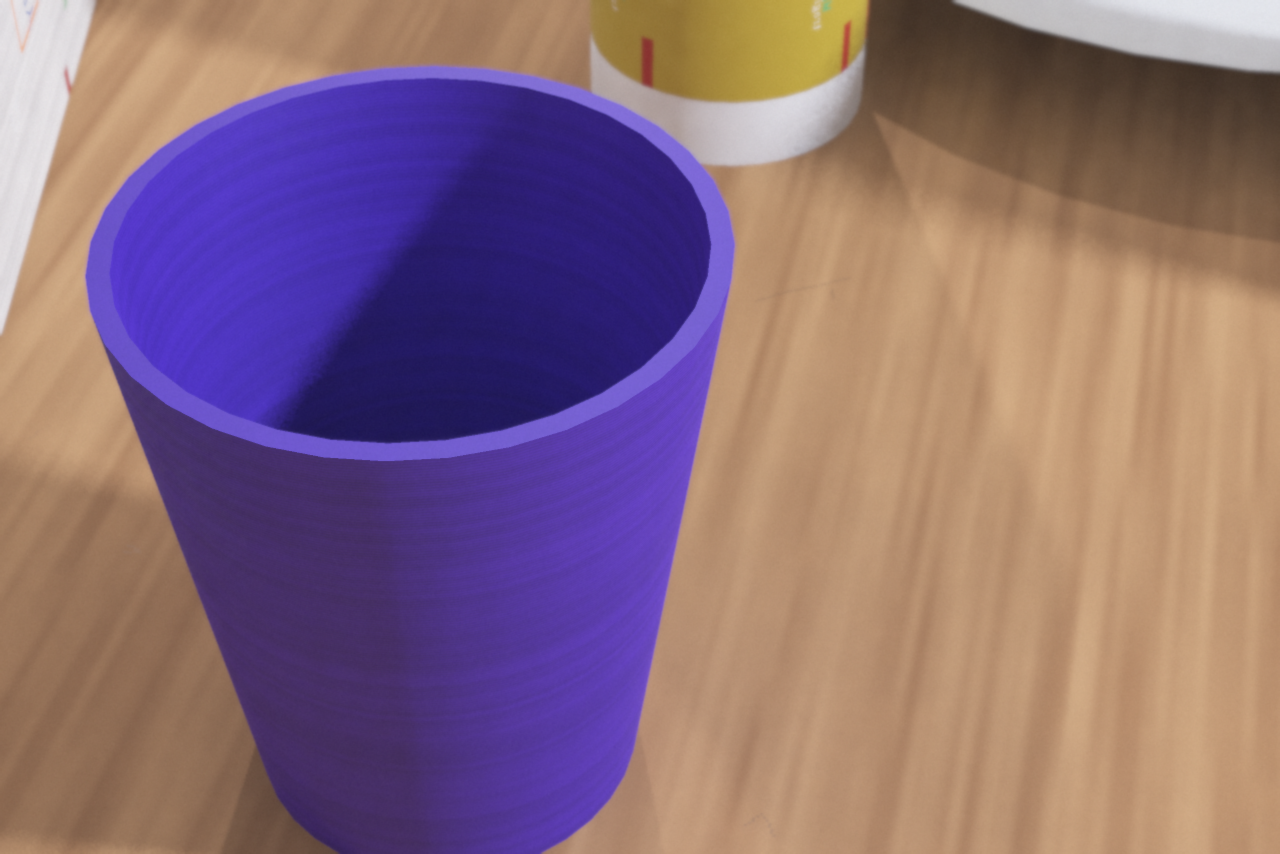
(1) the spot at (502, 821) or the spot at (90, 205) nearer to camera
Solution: The spot at (502, 821) is nearer the lens.
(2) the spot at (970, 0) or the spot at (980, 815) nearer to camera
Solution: The spot at (980, 815) is nearer the lens.
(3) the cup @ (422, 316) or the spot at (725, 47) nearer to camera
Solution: The cup @ (422, 316) is nearer the lens.
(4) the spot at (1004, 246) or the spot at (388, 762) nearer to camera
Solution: The spot at (388, 762) is nearer the lens.
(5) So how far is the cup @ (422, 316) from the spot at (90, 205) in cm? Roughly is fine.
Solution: About 14 cm, straight-line.
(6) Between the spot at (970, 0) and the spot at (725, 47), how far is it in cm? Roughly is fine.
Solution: roughly 6 cm
